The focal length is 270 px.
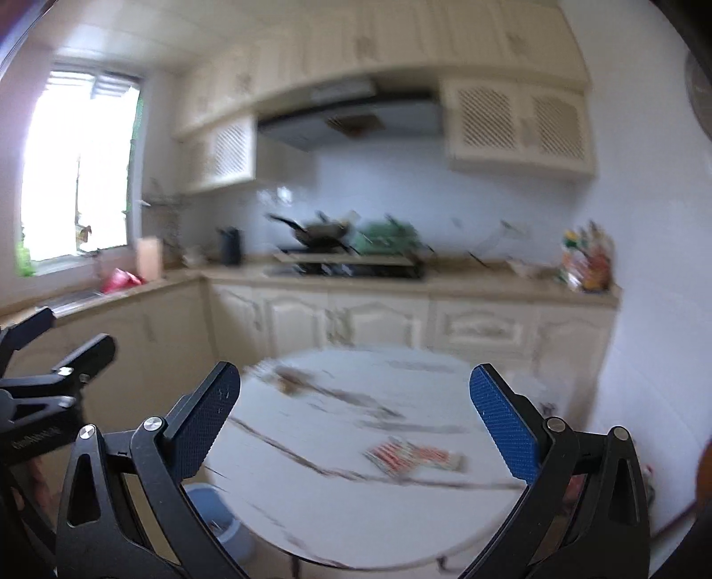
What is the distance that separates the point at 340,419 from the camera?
42.8cm

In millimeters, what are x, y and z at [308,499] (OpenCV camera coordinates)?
(-56, 265, 265)

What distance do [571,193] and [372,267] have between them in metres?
1.25

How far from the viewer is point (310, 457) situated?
0.34 metres

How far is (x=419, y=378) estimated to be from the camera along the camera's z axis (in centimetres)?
55.2

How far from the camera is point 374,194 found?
1.56 meters

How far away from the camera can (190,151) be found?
5.358 ft

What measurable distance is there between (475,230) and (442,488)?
4.549ft

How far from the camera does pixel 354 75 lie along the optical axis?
1028 mm

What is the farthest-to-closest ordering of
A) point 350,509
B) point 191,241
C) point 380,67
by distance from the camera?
point 191,241 → point 380,67 → point 350,509

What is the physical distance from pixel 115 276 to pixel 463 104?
1977 mm

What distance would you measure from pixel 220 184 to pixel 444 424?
1813 mm

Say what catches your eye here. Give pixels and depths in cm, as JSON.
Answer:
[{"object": "red-and-white striped wrapper", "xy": [414, 458], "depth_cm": 33.1}]

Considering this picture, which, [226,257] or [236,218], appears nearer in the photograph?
[226,257]

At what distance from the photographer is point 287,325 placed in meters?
1.26

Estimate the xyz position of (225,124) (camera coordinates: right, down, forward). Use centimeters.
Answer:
(-86.0, -109.8, 147.9)

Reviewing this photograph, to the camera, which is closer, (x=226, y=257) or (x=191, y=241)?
(x=226, y=257)

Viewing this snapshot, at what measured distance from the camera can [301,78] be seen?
1.11 metres
